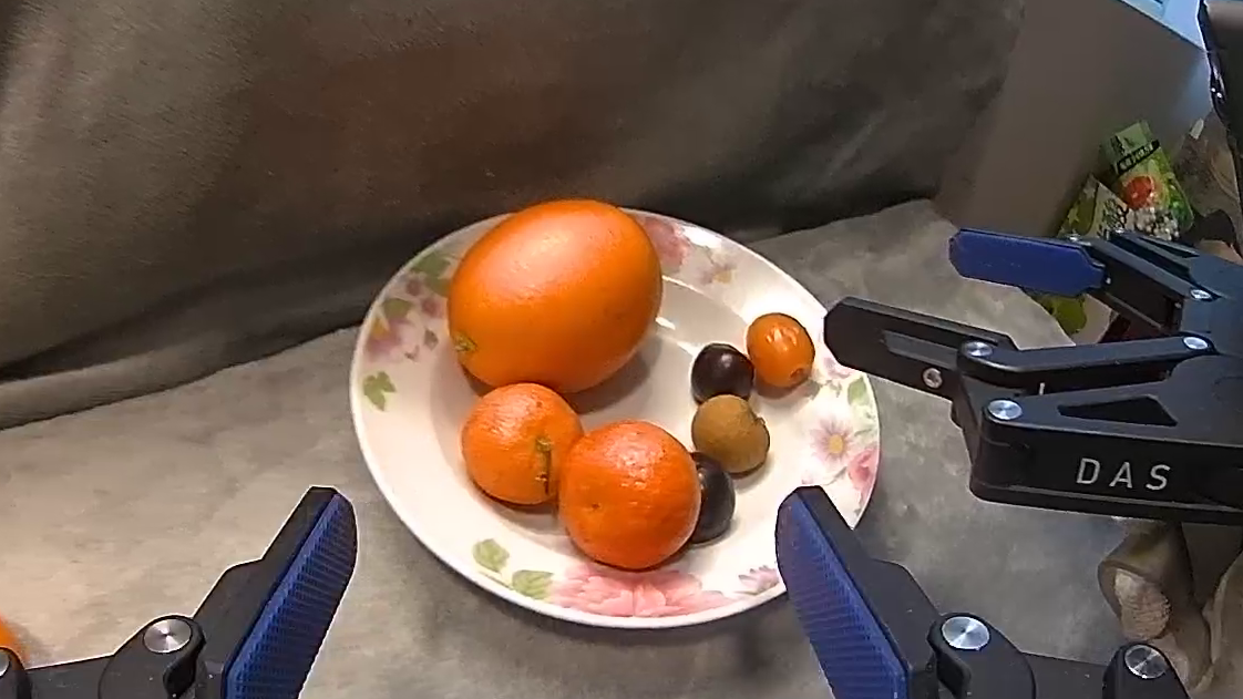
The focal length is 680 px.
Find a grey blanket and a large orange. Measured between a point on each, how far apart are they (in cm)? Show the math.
Grey blanket: pixel (90, 102), depth ≈ 15.5 cm
Large orange: pixel (557, 293), depth ≈ 20.9 cm
Difference in the image plane ≈ 14.6 cm
Depth difference = 20.9 - 15.5 = 5.4 cm
Straight-line distance = √(difference in the image plane² + depth difference²) = √(14.6² + 5.4²) = 15.6 cm
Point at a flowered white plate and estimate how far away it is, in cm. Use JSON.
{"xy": [410, 387], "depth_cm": 22.0}
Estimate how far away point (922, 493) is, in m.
0.236
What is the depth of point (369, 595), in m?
0.186
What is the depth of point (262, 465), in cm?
21.1
